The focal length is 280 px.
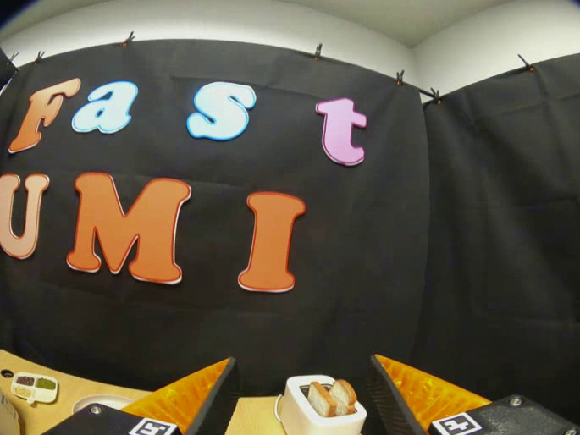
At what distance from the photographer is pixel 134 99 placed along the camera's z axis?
0.699m

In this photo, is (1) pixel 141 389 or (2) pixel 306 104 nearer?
(1) pixel 141 389

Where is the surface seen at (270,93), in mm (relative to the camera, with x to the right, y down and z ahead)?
(-71, -493, 861)

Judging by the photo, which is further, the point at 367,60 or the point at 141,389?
the point at 367,60

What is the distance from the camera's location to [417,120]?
3.595ft

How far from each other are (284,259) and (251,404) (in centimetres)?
48.6

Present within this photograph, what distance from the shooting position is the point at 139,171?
68.5cm

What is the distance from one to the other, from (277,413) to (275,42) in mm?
1757

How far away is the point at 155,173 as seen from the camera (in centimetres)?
69.7

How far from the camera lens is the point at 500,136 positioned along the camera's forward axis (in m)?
0.744

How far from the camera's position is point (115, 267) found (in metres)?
0.633

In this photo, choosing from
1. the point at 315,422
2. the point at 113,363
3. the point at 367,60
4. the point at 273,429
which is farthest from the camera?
the point at 367,60

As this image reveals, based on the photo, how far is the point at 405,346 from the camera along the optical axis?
2.753ft

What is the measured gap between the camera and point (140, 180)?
0.683 m

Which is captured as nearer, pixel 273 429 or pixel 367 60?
pixel 273 429

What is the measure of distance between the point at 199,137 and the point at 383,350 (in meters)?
0.999

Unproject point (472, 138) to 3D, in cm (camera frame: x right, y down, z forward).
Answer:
(73.9, -39.0, 89.2)

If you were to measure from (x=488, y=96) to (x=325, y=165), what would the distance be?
818mm

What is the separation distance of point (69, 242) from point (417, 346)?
1.226m

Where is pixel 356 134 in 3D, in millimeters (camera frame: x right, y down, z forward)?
(244, -352, 950)

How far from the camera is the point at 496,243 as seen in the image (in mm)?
673

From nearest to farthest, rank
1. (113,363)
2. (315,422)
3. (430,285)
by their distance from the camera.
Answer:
1. (315,422)
2. (113,363)
3. (430,285)

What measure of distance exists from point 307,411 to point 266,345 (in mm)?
380
